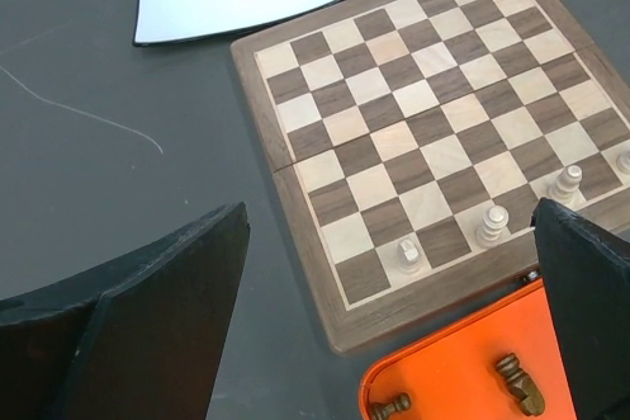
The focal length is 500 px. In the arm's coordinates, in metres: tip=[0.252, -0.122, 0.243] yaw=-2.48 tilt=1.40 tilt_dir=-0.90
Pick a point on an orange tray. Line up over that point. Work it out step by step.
Orange tray: at (449, 372)
Where the gripper would land: (415, 342)
Error right in the picture ≈ 0.022 m
Error up in the picture ≈ -0.019 m
Picture right, in the arm's axes = (cos(yaw), sin(yaw)) = (cos(-2.48), sin(-2.48)) = (-0.789, -0.614)
Picture up, in the arm's axes = (-sin(yaw), cos(yaw)) = (0.614, -0.789)
Move = error right × picture right + error up × picture up = 0.022 × (-0.789, -0.614) + (-0.019) × (0.614, -0.789) = (-0.029, 0.001) m
Target = tip + move = (0.252, -0.122) + (-0.029, 0.001) = (0.223, -0.121) m
Distance to move = √((-0.029)² + 0.001²) = 0.029 m
Lined up before the move (within 0.02 m)? 0.029 ≥ 0.02, so no
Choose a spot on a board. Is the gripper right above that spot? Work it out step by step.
Board: at (463, 131)
Where the gripper would land: (415, 342)
Error right in the picture ≈ 0.042 m
Error up in the picture ≈ 0.151 m
Picture right, in the arm's axes = (cos(yaw), sin(yaw)) = (cos(-2.48), sin(-2.48)) = (-0.789, -0.614)
Picture up, in the arm's axes = (-sin(yaw), cos(yaw)) = (0.614, -0.789)
Move = error right × picture right + error up × picture up = 0.042 × (-0.789, -0.614) + 0.151 × (0.614, -0.789) = (0.060, -0.145) m
Target = tip + move = (0.252, -0.122) + (0.060, -0.145) = (0.312, -0.267) m
Distance to move = √(0.060² + (-0.145)²) = 0.157 m
Lined up (within 0.02 m)? 0.157 ≥ 0.02, so no
